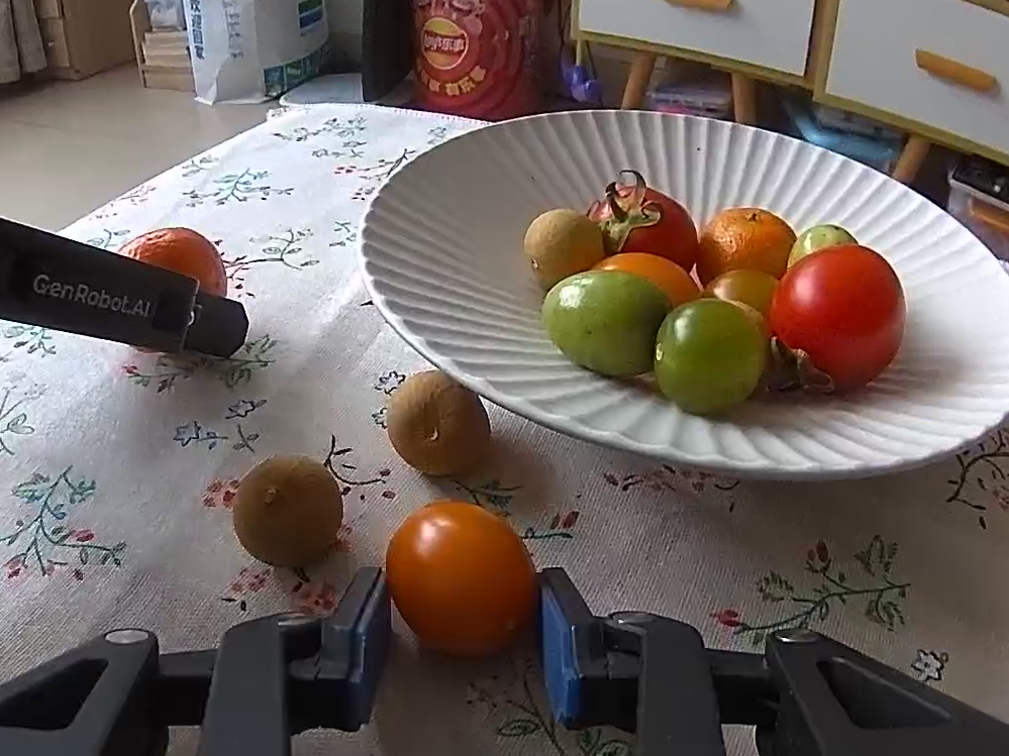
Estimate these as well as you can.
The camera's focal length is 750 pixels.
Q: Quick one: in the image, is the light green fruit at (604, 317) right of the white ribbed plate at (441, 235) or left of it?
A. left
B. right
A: B
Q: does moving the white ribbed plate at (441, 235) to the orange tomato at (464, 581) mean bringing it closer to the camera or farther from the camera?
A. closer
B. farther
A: A
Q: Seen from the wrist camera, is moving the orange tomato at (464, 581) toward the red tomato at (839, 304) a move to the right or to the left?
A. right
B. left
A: A
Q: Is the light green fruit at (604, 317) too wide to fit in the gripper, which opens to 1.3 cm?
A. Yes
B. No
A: A
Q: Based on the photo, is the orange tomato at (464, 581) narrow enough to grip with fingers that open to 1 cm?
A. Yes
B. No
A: B
